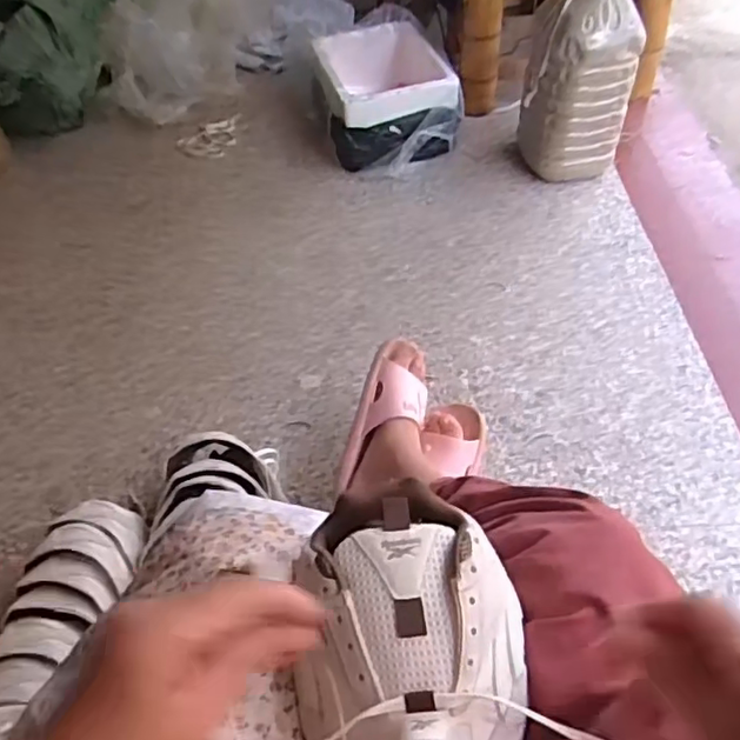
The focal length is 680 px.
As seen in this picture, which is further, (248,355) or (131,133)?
(131,133)

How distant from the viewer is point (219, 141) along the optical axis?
5.139 feet

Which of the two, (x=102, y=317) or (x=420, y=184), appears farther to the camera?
(x=420, y=184)

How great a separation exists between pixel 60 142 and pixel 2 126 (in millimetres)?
122

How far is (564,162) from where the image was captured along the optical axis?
1.363 metres

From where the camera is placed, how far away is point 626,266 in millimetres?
1215

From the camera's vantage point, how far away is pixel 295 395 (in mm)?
1061

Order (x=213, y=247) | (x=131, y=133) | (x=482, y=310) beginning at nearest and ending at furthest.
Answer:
(x=482, y=310)
(x=213, y=247)
(x=131, y=133)

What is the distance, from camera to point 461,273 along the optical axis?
47.96 inches

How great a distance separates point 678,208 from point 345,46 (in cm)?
82.7

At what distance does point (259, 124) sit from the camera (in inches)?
63.43

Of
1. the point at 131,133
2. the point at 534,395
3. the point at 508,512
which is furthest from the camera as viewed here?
the point at 131,133

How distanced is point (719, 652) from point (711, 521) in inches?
25.44

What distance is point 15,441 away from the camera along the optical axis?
1010 mm

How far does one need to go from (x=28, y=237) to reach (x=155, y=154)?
1.151 ft

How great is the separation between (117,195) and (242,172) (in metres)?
0.272

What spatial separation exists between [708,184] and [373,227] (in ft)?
2.244

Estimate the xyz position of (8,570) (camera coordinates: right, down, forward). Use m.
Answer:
(-0.467, 0.259, 0.877)

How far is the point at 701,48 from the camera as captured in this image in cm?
181.5

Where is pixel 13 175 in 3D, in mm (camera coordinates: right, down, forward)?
(-801, -436, 1523)

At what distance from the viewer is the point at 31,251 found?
4.376 feet

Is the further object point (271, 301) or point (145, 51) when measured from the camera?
point (145, 51)

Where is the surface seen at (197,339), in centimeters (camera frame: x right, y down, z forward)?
(-29.3, -5.2, 114.9)
